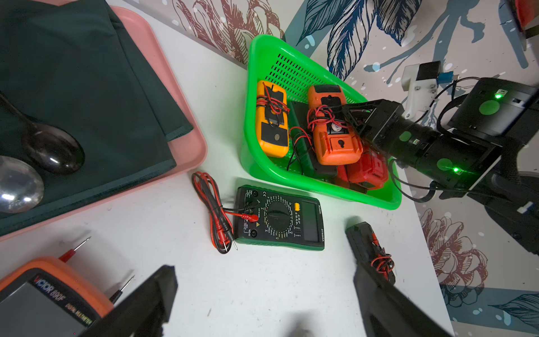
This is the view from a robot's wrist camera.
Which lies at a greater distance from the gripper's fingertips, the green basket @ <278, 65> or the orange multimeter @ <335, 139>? The green basket.
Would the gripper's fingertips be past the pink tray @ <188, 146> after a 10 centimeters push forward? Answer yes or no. No.
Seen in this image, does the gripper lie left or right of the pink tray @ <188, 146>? Right.
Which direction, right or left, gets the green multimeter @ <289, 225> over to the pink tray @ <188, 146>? Left.
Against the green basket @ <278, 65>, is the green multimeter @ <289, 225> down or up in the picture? Down.
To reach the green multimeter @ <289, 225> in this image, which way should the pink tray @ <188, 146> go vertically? Down.
